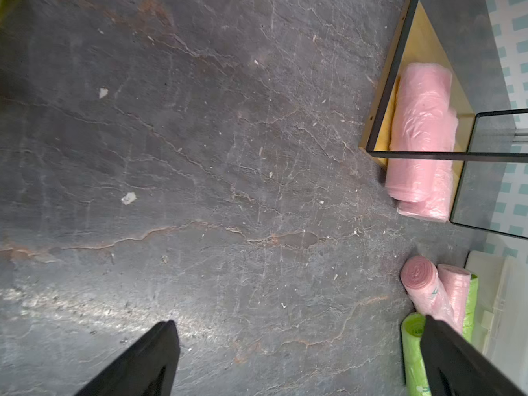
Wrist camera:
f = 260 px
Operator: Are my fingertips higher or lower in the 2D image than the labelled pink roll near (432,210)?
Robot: lower
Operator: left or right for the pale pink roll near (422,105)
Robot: right
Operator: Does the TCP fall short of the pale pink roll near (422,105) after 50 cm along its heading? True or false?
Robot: false
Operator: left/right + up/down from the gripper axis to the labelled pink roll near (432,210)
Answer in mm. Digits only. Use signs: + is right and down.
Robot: +168, +80
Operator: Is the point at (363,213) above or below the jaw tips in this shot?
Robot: above
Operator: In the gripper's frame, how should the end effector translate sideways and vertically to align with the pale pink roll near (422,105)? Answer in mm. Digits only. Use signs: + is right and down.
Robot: +141, -34
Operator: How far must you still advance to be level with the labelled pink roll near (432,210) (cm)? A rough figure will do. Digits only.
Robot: 22
